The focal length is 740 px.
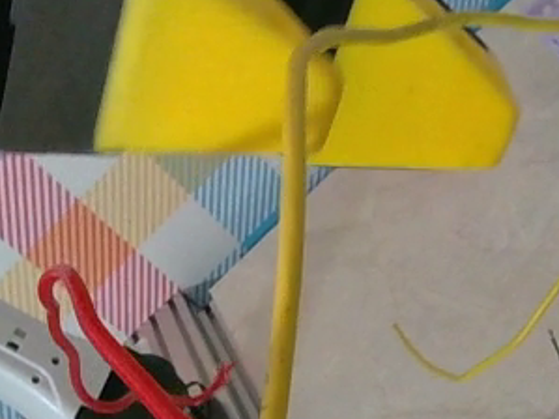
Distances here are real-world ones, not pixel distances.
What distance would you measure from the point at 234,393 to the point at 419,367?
195 millimetres

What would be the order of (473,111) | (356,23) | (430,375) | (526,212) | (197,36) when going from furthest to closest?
(526,212) → (430,375) → (356,23) → (473,111) → (197,36)

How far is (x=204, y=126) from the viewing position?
0.398ft

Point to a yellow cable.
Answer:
(283, 309)

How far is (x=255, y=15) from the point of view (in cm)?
11.8

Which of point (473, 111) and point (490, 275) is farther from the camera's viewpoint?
point (490, 275)

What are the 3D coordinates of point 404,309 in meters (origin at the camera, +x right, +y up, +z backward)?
(0.099, -0.080, -0.581)

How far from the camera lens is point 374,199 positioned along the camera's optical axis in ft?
2.361

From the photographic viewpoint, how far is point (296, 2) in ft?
0.686

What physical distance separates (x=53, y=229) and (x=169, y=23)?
2.319ft

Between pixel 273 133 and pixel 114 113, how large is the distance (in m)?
0.026

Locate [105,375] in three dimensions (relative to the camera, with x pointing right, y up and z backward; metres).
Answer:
(-0.120, -0.114, -0.495)

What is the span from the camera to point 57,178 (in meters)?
0.769

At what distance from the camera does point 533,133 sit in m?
0.629

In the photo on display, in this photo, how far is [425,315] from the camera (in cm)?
56.4

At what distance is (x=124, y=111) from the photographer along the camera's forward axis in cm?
12.1

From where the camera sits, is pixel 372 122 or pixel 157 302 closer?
pixel 372 122

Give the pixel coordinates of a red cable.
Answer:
[137,375]

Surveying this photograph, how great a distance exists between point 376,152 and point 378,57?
0.94 inches
